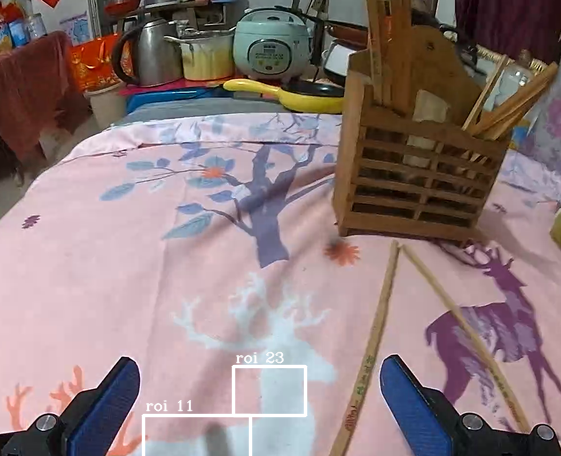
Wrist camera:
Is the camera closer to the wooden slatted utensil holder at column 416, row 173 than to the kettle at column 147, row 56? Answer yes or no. yes
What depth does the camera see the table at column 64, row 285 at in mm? 191 mm
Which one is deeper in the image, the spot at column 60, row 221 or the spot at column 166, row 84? the spot at column 166, row 84
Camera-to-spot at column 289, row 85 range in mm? 624 mm
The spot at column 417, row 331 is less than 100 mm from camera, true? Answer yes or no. no
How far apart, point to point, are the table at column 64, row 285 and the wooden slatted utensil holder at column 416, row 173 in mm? 298 mm
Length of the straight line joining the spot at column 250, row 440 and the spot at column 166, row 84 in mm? 928 mm
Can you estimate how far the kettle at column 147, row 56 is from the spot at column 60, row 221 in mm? 710 mm
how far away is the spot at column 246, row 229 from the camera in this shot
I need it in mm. 254 mm
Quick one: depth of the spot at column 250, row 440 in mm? 123 mm
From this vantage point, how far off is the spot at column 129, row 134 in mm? 428 mm
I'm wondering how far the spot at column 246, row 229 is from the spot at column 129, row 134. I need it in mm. 317 mm
